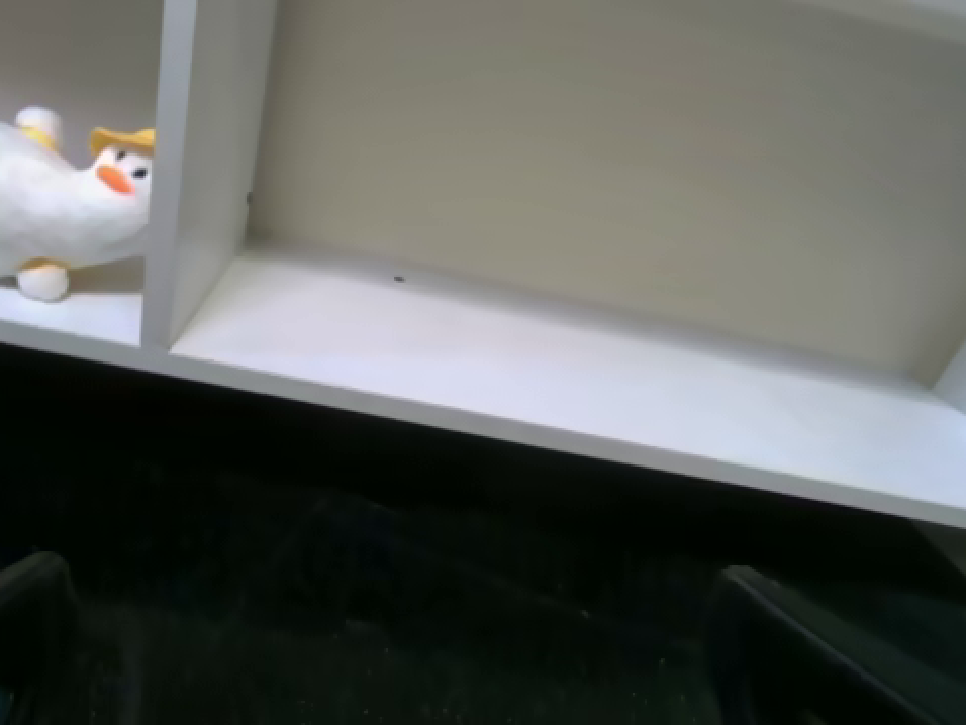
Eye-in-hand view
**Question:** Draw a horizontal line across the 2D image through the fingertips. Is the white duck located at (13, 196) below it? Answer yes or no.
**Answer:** No.

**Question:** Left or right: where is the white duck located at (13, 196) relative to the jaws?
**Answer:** left

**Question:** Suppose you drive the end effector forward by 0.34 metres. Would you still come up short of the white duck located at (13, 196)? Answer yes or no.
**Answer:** No.

